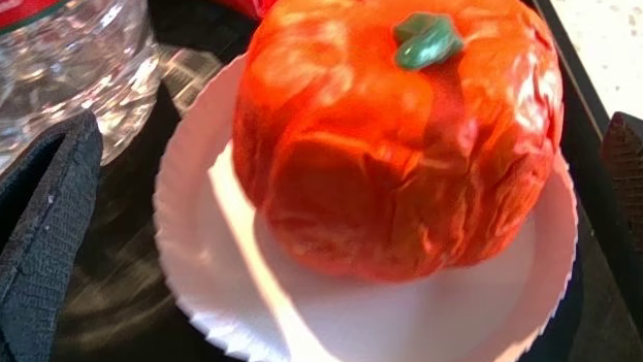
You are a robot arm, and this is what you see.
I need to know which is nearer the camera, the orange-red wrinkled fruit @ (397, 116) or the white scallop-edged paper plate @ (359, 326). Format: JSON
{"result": "orange-red wrinkled fruit"}
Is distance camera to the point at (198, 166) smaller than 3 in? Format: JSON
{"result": false}
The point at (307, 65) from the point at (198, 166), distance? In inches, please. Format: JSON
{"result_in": 2.2}
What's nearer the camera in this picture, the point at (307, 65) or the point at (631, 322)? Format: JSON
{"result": "point at (307, 65)"}
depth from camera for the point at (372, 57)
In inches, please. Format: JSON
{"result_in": 5.3}
